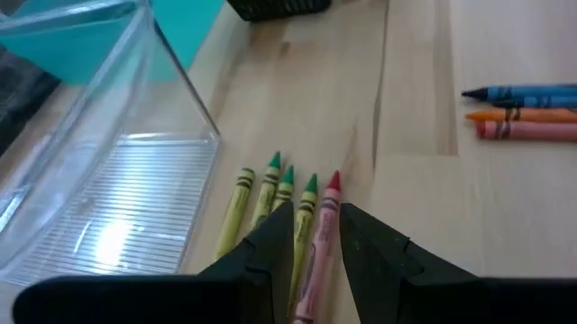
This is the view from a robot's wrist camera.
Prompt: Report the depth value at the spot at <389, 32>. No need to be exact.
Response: 222 millimeters

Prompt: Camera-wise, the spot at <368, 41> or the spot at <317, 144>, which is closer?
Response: The spot at <317, 144>

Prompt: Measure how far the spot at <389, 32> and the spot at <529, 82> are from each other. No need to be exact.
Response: 98 millimeters

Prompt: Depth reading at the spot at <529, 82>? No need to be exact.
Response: 168 millimeters

